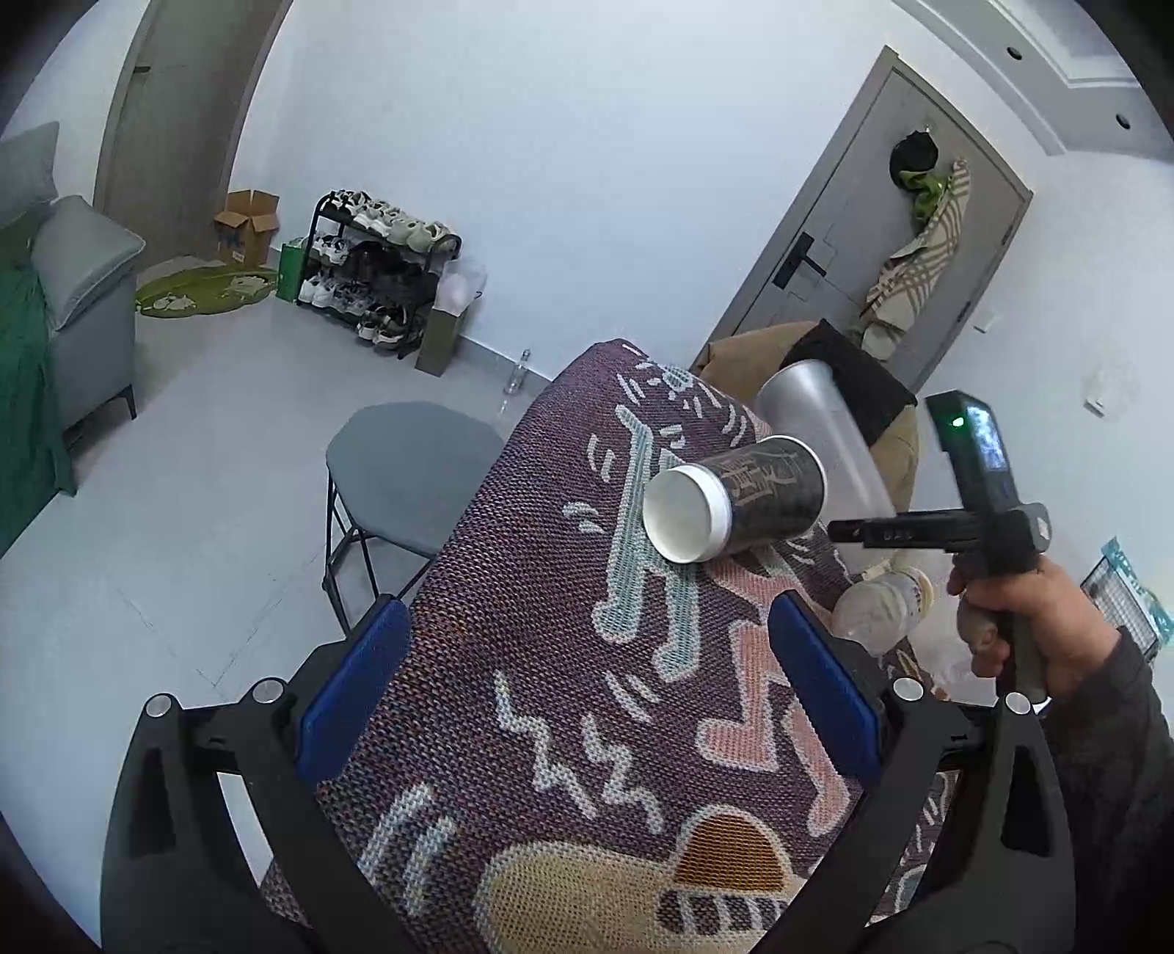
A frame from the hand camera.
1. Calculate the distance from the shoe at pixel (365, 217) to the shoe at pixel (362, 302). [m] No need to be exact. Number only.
0.36
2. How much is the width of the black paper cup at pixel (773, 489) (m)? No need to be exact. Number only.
0.06
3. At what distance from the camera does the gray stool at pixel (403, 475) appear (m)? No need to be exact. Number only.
0.71
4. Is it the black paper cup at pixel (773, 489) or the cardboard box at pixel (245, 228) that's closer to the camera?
black paper cup
